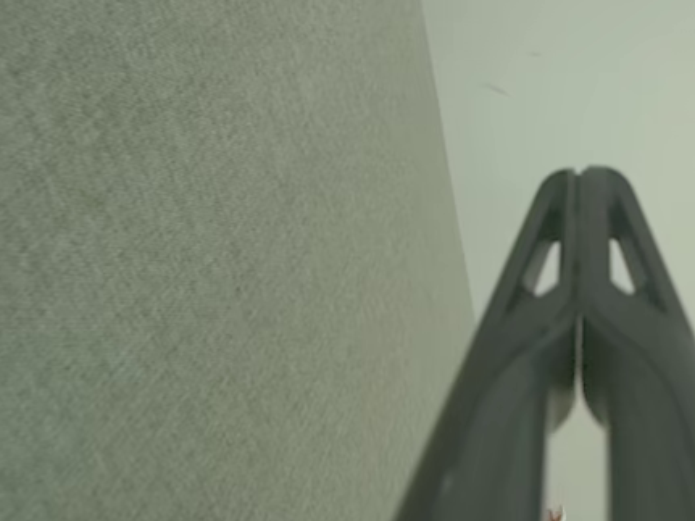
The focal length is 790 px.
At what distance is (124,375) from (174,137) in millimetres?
69

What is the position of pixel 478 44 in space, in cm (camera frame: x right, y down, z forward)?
(10.0, -17.0, 60.1)

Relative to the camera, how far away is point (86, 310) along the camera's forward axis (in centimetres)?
21.8

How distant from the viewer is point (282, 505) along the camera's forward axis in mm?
322

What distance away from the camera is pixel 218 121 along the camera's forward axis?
10.69 inches

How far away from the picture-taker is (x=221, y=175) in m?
0.274

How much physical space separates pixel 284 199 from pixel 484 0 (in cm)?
33.8

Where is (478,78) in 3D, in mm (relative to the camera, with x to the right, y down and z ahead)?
(102, -146, 617)

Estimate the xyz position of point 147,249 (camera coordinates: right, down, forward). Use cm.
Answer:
(-5.3, -0.4, 23.9)

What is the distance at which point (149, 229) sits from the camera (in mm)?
240

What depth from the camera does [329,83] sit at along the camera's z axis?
366 millimetres

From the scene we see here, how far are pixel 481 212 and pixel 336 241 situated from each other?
328mm

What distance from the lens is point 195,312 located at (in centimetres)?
26.3

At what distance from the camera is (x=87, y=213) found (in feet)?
0.710

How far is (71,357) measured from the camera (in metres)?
0.216

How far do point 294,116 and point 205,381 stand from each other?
114 mm

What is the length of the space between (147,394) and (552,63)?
1.458 feet
